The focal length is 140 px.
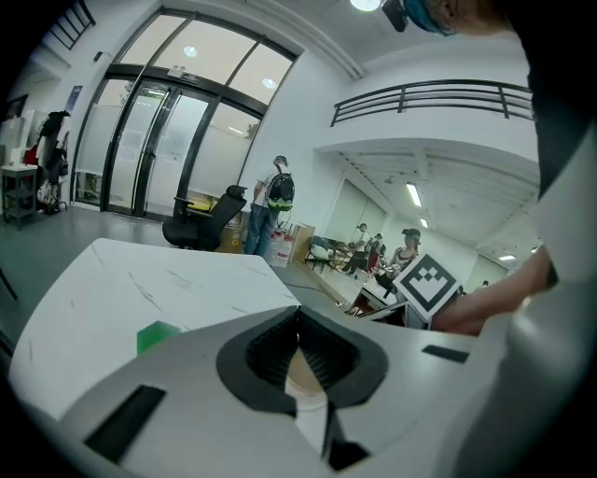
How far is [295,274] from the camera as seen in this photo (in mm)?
2327

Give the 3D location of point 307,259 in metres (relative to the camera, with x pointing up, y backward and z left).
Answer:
(-0.537, -3.644, -0.263)

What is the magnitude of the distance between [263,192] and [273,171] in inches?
11.70

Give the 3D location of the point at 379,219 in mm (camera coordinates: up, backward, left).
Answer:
(726, -4997, -3177)

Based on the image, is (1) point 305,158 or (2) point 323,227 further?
(2) point 323,227

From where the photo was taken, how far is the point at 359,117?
2037mm

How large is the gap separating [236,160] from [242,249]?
5.524 ft

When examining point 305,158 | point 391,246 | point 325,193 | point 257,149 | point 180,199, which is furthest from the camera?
point 391,246

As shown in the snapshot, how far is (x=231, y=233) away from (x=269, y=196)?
0.75 meters

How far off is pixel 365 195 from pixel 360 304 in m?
3.69

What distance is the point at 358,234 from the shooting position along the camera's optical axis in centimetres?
469.5

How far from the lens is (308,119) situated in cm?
242.0

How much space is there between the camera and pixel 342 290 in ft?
9.32

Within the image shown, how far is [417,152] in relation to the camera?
1.40m

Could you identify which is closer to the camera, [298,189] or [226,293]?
[226,293]

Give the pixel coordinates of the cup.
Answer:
(158, 337)

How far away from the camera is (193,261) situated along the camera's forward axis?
42.5cm

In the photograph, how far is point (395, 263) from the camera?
153.7 centimetres
